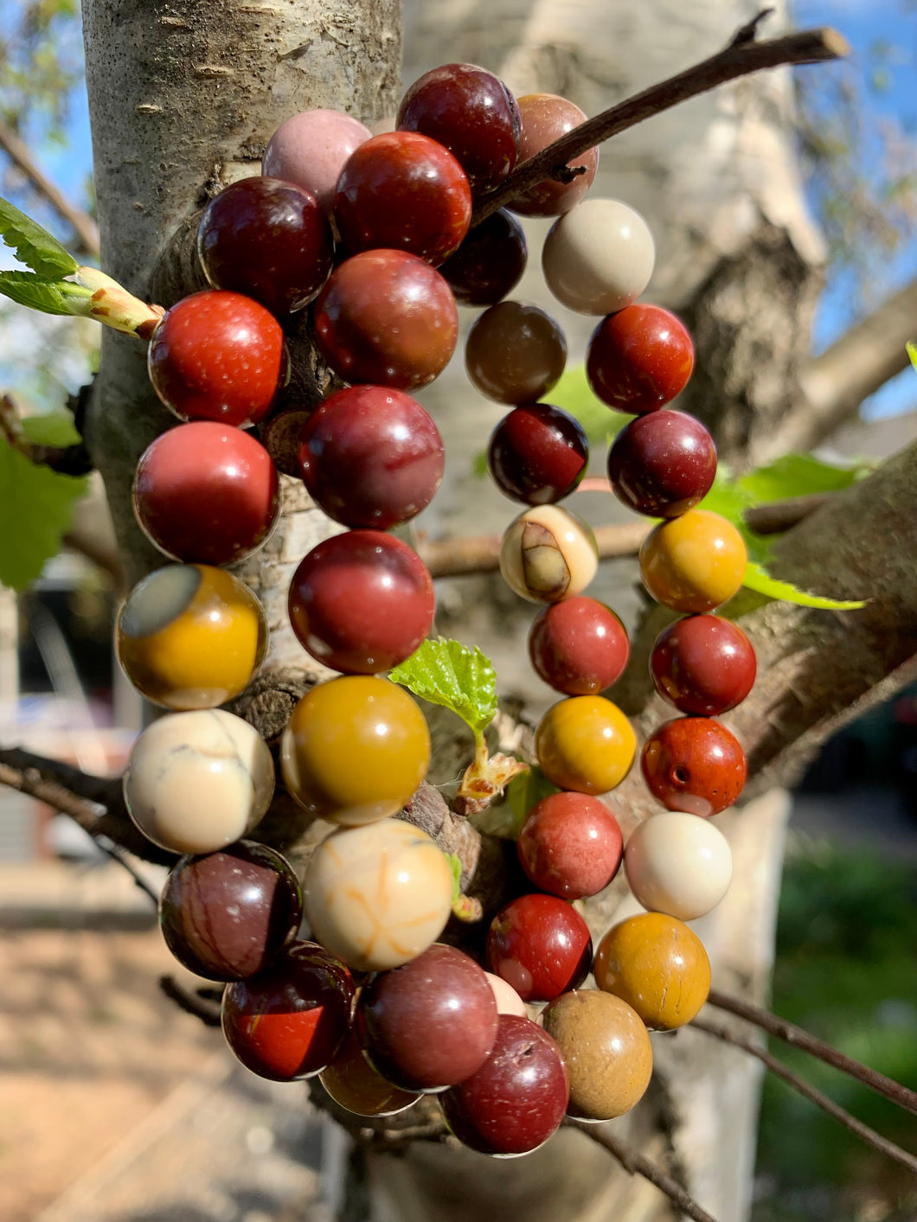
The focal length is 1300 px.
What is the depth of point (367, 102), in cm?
10.7
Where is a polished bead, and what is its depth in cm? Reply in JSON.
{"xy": [191, 636], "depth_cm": 8.7}
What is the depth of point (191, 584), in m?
0.088
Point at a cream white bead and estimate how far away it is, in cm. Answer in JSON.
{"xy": [198, 781], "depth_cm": 8.6}
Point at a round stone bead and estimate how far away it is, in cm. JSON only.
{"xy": [355, 749], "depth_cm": 8.4}
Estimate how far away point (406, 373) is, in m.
0.089
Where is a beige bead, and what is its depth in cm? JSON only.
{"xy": [378, 893], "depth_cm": 8.5}
